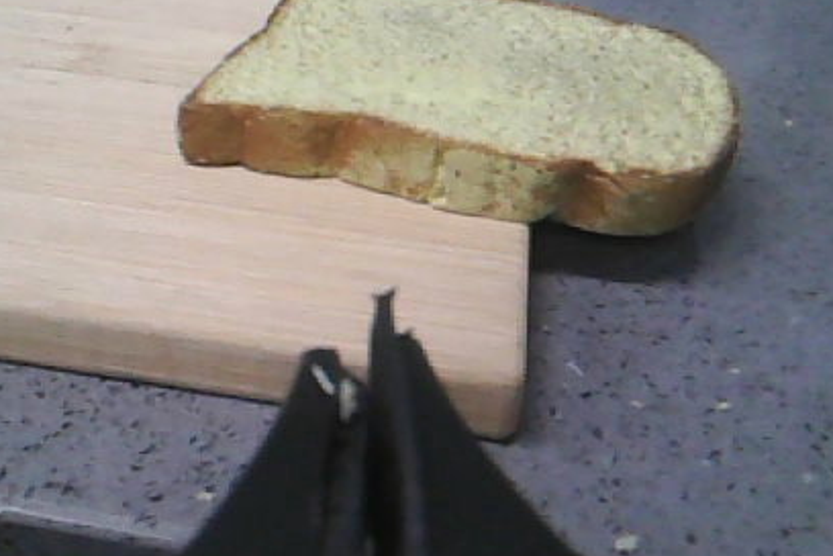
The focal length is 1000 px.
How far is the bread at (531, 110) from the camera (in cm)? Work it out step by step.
True size ≈ 14.1 cm
Opposite edges: (221, 63), (736, 142)
Apparent size = √((736 − 221)² + (142 − 63)²) = 521 px
Depth = focal length × true size / apparent size = 1000 × 14.1 / 521 = 27.1 cm
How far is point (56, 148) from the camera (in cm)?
27.5
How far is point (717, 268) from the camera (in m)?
0.27
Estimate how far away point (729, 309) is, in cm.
25.4
